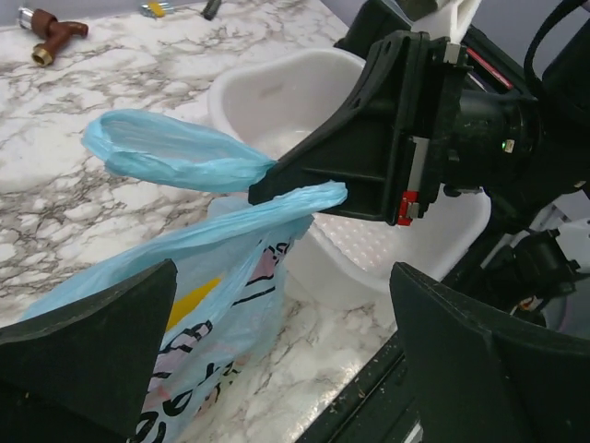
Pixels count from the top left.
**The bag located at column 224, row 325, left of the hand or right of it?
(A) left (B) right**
A

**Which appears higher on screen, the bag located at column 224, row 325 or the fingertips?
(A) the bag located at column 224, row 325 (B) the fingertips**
B

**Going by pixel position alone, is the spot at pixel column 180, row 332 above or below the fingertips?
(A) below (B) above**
A

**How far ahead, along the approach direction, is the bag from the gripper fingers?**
14 millimeters

